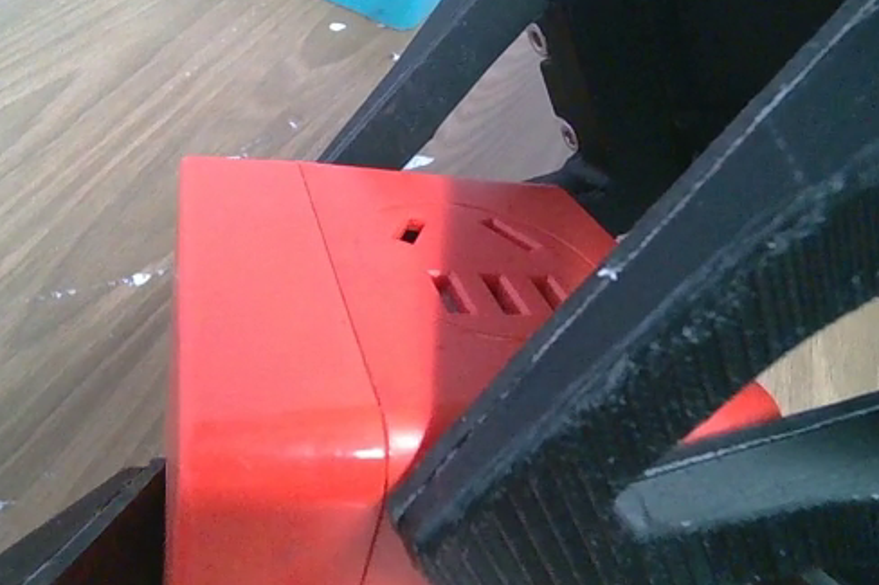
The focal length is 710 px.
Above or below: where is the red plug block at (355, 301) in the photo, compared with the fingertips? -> In the photo, the red plug block at (355, 301) is above the fingertips.
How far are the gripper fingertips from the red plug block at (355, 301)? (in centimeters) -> I estimate 3.5 cm.
